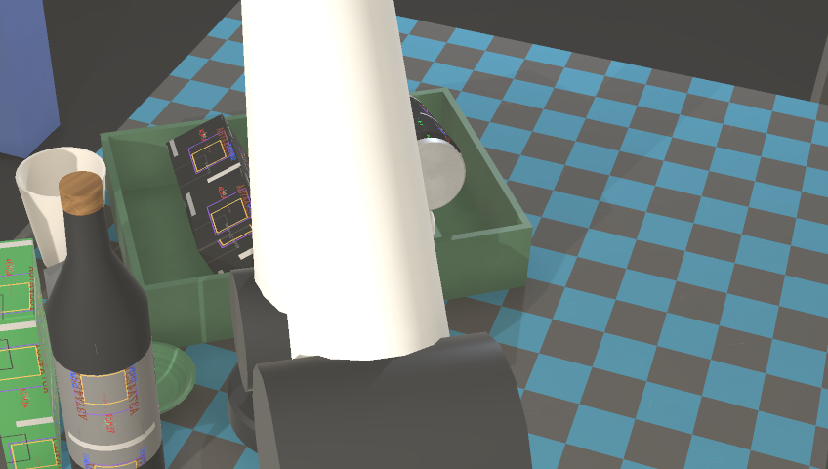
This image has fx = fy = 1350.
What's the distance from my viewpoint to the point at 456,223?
1.42 m
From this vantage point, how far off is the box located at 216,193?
1.31 m
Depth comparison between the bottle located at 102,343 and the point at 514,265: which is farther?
the point at 514,265
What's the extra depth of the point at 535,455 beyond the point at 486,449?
0.58 m
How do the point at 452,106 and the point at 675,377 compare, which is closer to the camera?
the point at 675,377
